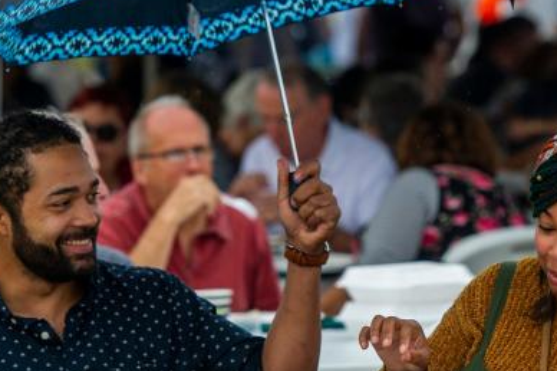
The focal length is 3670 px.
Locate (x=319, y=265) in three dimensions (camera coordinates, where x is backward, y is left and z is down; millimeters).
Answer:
(-7674, -85, 167)

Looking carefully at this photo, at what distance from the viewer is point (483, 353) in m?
7.68

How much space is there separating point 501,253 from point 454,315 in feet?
15.8

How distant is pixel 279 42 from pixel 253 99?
229 inches

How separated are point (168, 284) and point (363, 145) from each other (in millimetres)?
7975

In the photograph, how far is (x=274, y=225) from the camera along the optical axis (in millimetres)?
15770

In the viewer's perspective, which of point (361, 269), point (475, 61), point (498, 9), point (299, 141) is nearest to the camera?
point (361, 269)

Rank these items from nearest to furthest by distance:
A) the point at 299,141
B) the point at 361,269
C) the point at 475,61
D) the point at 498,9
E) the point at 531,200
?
the point at 531,200, the point at 361,269, the point at 299,141, the point at 475,61, the point at 498,9

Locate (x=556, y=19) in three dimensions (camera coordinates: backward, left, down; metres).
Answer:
(-37.51, -2.84, -1.70)

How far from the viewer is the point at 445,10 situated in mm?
25788

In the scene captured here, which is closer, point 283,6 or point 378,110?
point 283,6

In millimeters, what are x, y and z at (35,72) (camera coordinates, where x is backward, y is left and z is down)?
(-22383, 1479, -685)

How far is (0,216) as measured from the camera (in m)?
7.88

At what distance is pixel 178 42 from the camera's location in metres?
8.47

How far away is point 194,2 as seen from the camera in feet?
27.9

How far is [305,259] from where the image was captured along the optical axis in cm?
762

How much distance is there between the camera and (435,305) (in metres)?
10.9

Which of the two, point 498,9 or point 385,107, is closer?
point 385,107

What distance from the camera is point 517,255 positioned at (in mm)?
12639

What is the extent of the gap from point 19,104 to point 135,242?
749 centimetres

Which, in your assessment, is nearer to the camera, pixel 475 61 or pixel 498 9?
pixel 475 61

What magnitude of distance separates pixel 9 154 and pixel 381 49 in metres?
16.4

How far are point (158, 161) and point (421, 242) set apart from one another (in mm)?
1358
